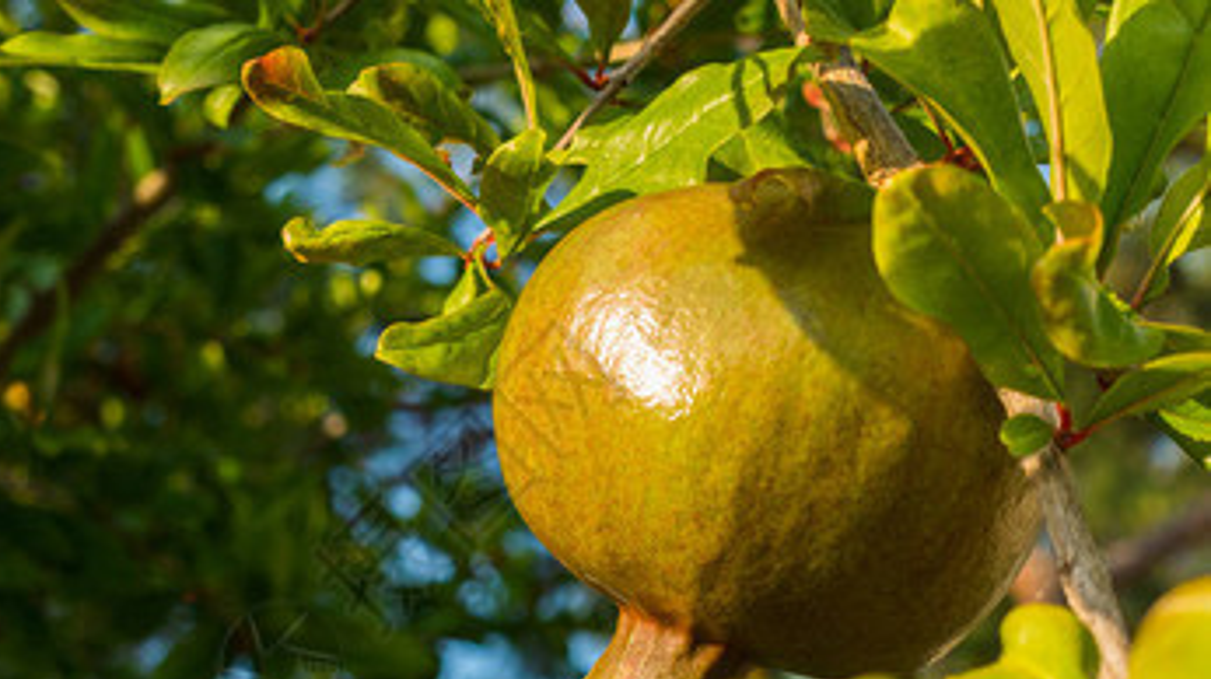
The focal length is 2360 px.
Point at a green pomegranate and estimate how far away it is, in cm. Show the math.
Position in the image: (754, 446)
Edge pixels: (579, 229), (922, 663)
Apparent size = √((922 - 579)² + (663 - 229)²) = 553 px
Actual size ≈ 8.3 cm
Depth = focal length × actual size / apparent size = 2360 × 8.3 / 553 = 35.4 cm
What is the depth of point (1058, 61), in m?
0.339
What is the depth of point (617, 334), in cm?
36.2
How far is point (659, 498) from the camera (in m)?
0.353
